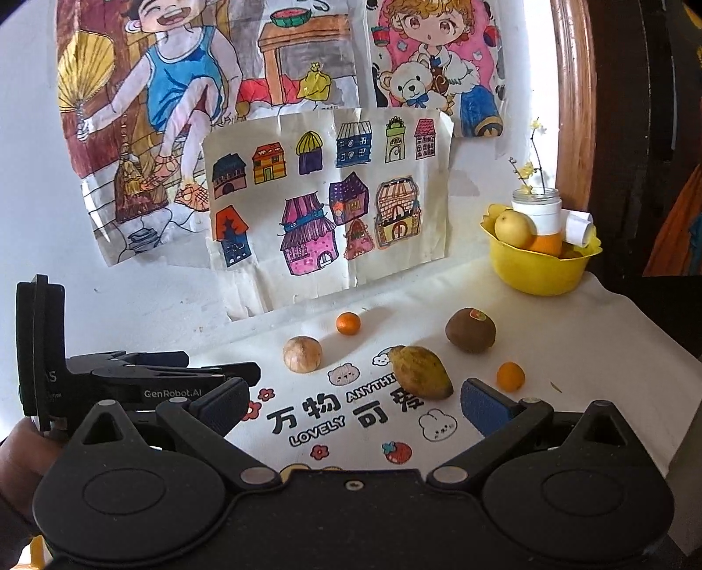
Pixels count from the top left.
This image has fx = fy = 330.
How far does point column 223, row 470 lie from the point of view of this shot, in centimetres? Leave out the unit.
5.6

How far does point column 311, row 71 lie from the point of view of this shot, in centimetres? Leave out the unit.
32.5

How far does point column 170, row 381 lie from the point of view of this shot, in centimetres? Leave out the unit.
16.4

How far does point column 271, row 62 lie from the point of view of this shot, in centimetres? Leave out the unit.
30.1

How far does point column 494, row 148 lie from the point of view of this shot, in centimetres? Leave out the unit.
49.2

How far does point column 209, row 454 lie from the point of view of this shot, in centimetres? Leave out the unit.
6.1

